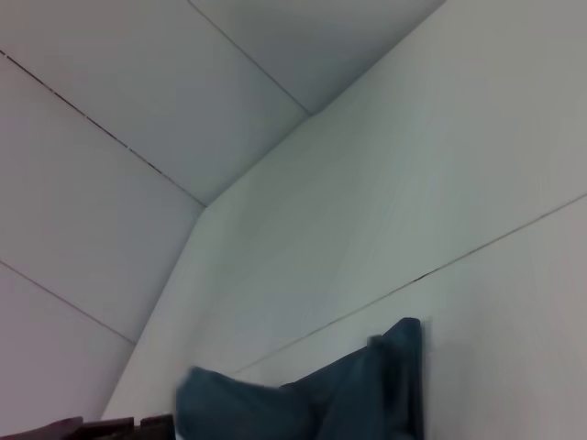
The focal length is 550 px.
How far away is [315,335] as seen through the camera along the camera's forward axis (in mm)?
553

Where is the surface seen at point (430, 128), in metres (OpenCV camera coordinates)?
(0.150, -0.107, 0.635)

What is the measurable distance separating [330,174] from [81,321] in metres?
0.533

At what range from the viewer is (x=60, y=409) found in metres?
0.921

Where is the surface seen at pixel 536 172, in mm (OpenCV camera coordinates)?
(188, -40, 445)

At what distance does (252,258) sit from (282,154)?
26.6 cm

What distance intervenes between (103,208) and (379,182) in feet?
2.101

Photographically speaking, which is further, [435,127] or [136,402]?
[136,402]

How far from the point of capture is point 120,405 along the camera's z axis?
899 mm

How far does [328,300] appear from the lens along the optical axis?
0.577 m

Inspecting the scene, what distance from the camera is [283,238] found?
0.782 m

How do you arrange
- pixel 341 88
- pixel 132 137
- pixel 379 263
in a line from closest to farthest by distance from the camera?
pixel 379 263, pixel 341 88, pixel 132 137

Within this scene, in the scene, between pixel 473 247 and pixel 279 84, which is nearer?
pixel 473 247

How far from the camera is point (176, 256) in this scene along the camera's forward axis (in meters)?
1.166

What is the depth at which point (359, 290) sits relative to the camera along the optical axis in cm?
54.3

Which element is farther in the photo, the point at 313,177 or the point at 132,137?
the point at 132,137

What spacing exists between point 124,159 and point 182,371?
21.03 inches

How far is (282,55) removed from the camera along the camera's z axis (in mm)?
939

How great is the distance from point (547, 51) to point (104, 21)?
72.2 centimetres

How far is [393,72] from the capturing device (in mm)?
832

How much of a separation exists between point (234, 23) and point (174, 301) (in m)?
0.495

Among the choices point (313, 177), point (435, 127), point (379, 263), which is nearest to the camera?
point (379, 263)

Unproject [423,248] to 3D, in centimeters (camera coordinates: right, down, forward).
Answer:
(11.2, 2.4, 50.1)
